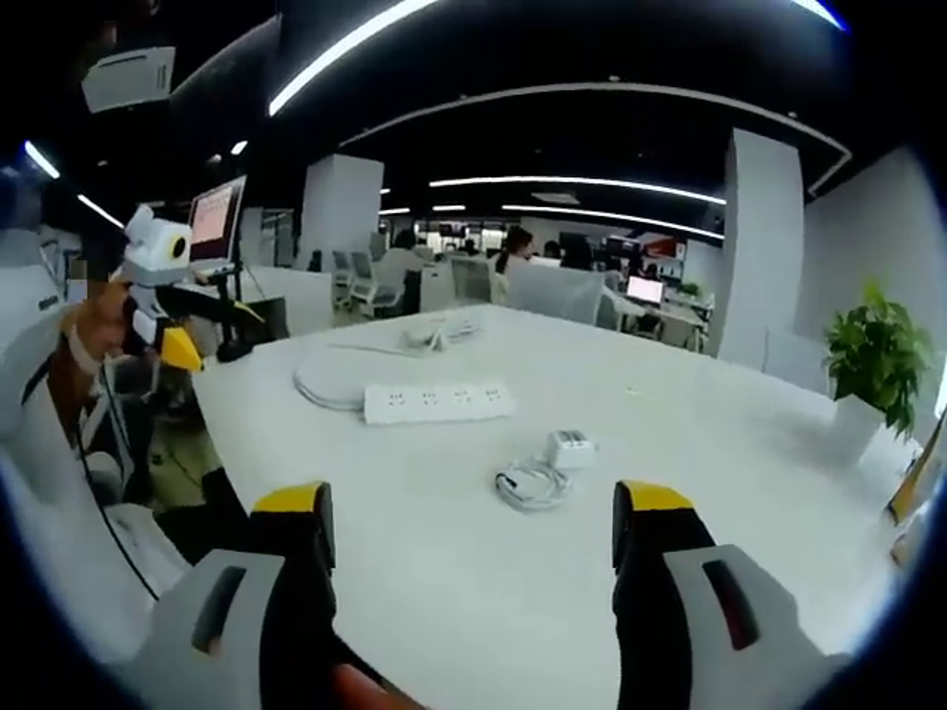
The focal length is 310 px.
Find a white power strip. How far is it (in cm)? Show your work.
Position in the image: (441, 403)
Opposite edges: (364, 405), (513, 402)
Apparent size = √((513 - 364)² + (405 - 402)²) = 149 px
True size ≈ 20.3 cm
Distance from the camera = focal length · true size / apparent size = 310 · 20.3 / 149 = 42.2 cm
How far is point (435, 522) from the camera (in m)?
0.242
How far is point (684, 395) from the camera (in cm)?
54.2
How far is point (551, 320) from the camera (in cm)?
113.3
